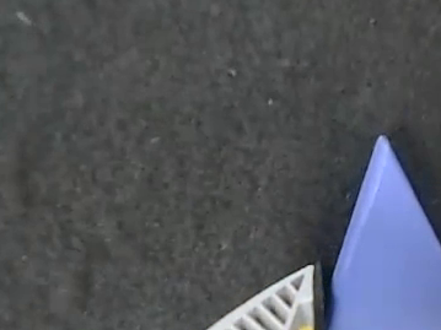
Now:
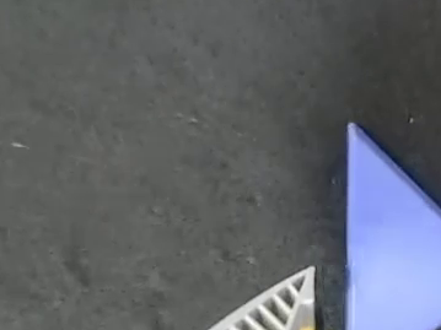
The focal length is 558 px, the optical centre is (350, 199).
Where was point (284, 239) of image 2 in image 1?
[274, 237]
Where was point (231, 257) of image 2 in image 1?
[210, 235]
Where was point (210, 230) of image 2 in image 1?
[202, 198]
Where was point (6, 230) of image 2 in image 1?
out of view
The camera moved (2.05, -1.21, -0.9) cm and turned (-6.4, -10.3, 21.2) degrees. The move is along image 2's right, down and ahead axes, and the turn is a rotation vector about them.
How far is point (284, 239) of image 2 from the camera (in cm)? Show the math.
In image 1: (274, 237)
Lens distortion: small
Corrected for the turn = (274, 237) rotated by (6.4, 10.3, -21.2) degrees = (380, 182)
Disparity in x = 380 − 284 = 96 px
Pixels from centre = 380 − 350 = 30 px
Depth = (focal length × move right − pixels from centre × move ahead) / disparity = (558 × 2.05 − 30 × (-0.9)) / 96 = (1143.9 − (-27)) / 96 = 1170.9 / 96 = 12.2 cm
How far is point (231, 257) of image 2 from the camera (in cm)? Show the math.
In image 1: (210, 235)
Lens distortion: small
Corrected for the turn = (210, 235) rotated by (6.4, 10.3, -21.2) degrees = (322, 202)
Disparity in x = 322 − 231 = 91 px
Pixels from centre = 322 − 350 = -28 px
Depth = (focal length × move right − pixels from centre × move ahead) / disparity = (558 × 2.05 − (-28) × (-0.9)) / 91 = (1143.9 − 25.2) / 91 = 1118.7 / 91 = 12.3 cm
